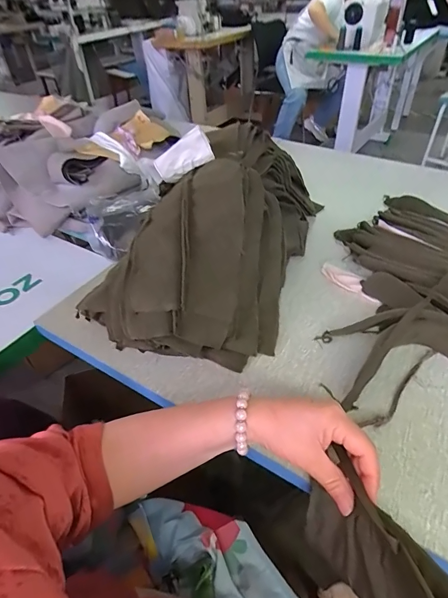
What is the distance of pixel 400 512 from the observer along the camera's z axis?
0.334 meters

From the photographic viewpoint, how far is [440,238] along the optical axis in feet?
1.892

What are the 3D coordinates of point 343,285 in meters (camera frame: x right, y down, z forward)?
(0.182, -0.021, 0.566)

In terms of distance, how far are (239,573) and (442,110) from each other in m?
2.774

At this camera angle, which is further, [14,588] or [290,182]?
[290,182]

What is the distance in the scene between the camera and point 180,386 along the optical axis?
445 mm

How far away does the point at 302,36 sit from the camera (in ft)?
7.832

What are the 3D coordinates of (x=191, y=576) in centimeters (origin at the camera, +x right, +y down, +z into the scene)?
(-4.5, 38.0, 51.1)

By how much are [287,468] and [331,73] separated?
8.924 ft

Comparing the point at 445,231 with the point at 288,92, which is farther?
the point at 288,92

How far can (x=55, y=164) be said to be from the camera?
730mm

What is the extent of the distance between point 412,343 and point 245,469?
51.7 centimetres

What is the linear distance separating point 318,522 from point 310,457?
0.062 metres

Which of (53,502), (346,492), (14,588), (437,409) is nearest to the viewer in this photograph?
(14,588)

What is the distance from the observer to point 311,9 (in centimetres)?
222.1

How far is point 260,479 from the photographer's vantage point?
0.825m

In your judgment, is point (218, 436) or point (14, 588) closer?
point (14, 588)

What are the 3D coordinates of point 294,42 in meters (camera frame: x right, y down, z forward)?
(0.454, -1.649, 2.409)

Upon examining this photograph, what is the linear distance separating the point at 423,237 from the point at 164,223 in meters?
0.400

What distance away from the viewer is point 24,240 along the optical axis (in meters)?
0.731

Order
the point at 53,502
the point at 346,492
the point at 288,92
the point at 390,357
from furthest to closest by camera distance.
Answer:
the point at 288,92 > the point at 390,357 > the point at 346,492 > the point at 53,502

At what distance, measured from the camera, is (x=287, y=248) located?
1.865 feet

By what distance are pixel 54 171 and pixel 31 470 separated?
2.074 feet
